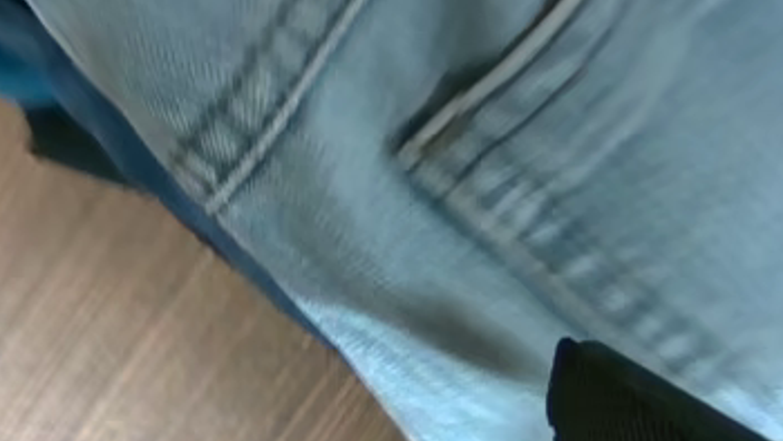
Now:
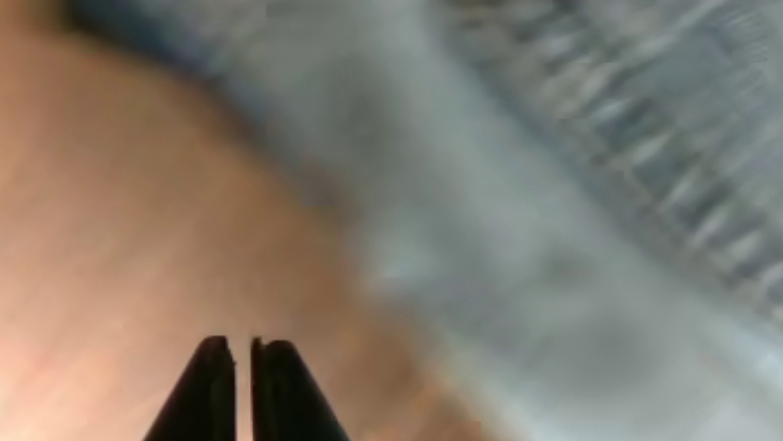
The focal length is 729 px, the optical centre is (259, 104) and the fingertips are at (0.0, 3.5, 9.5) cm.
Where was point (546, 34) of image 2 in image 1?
[482, 171]
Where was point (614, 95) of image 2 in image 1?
[547, 219]
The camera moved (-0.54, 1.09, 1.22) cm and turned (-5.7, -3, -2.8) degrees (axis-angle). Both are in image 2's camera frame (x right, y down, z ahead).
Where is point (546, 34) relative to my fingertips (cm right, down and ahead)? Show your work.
In image 1: (482, 171)
Lens distortion: small
Without the rotation = (482, 171) rotated by (5.7, 3, 2.8) degrees = (521, 111)
Parallax in y = 111 - 34 = 77 px
Pixels from centre = 111 - 104 = 7 px
Depth = (focal length * move down - pixels from centre * move ahead) / parallax = (729 * 1.09 - 7 * 1.22) / 77 = (794.61 - 8.54) / 77 = 786.07 / 77 = 10.2 cm
Right of the camera = (x - centre x) * depth / focal length = (546 - 259) * 10.2 / 729 = 4.0 cm
Down from the camera = (y - centre y) * depth / focal length = (34 - 104) * 10.2 / 729 = -1.0 cm
From the fingertips = (right, down, depth) - fingertips = (4.0, -1.0, 10.2) - (0.0, 3.5, 9.5) = (4.0, -4.5, 0.7) cm
Between the fingers? no
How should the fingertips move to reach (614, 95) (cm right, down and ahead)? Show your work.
In image 1: (547, 219)
Lens distortion: small
Without the rotation = (547, 219) rotated by (5.7, 3, 2.8) degrees = (584, 162)
Parallax in y = 162 - 95 = 67 px
Pixels from centre = 162 - 104 = 58 px
Depth = (focal length * move down - pixels from centre * move ahead) / parallax = (729 * 1.09 - 58 * 1.22) / 67 = (794.61 - 70.76) / 67 = 723.85 / 67 = 10.8 cm
Right of the camera = (x - centre x) * depth / focal length = (614 - 259) * 10.8 / 729 = 5.3 cm
Down from the camera = (y - centre y) * depth / focal length = (95 - 104) * 10.8 / 729 = -0.1 cm
From the fingertips = (right, down, depth) - fingertips = (5.3, -0.1, 10.8) - (0.0, 3.5, 9.5) = (5.3, -3.6, 1.3) cm
Between the fingers? no
